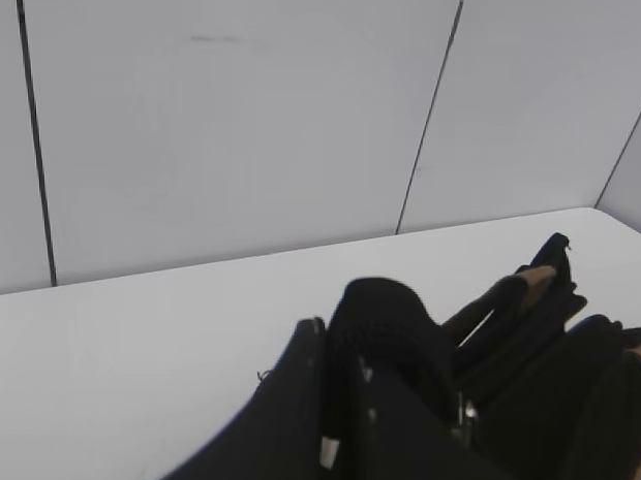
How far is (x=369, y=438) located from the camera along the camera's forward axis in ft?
0.240

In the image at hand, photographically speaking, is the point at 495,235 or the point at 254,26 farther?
the point at 495,235

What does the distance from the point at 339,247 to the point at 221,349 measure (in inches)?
7.84

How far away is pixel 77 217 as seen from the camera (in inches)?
17.77

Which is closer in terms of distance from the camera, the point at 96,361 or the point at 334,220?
the point at 96,361

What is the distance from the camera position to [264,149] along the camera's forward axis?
1.624ft

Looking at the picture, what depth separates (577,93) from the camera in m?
0.634

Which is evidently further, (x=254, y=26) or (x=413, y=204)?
(x=413, y=204)

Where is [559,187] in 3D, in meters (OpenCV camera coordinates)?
(0.342, -0.076, 0.724)

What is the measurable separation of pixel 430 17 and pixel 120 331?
16.12 inches

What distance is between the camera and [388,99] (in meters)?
0.524

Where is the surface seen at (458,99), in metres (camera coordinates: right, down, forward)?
(0.154, -0.157, 0.562)

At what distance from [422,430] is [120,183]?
43.0cm

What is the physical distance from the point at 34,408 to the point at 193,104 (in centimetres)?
26.5

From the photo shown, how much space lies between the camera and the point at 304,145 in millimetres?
512

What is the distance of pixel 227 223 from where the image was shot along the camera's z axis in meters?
0.524

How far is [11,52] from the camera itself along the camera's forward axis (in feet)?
1.194

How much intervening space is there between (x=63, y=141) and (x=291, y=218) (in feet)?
0.765

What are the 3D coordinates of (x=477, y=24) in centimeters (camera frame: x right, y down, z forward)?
(16.1, -22.3, 51.8)

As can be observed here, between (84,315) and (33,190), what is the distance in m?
0.113

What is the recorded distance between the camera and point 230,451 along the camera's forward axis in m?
0.069
